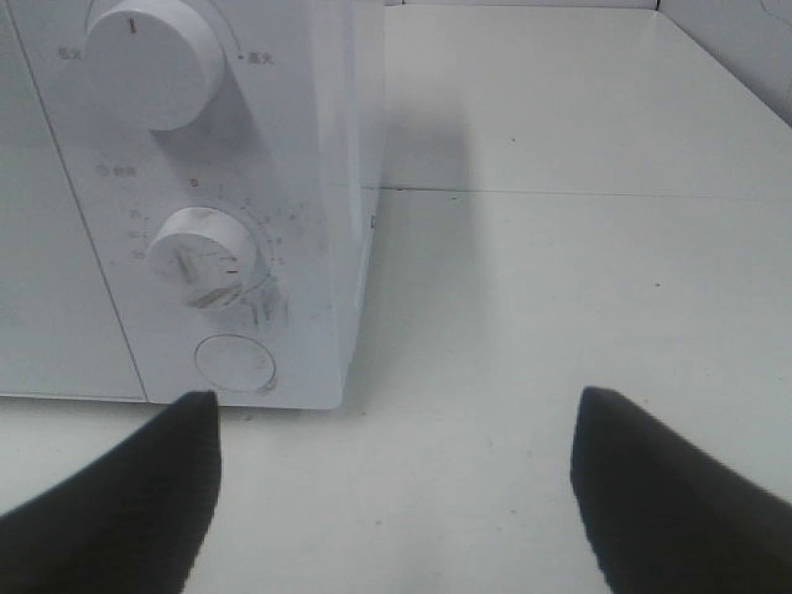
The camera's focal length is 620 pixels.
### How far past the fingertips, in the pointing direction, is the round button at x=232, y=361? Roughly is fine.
about 14 cm

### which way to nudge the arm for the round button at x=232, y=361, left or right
left

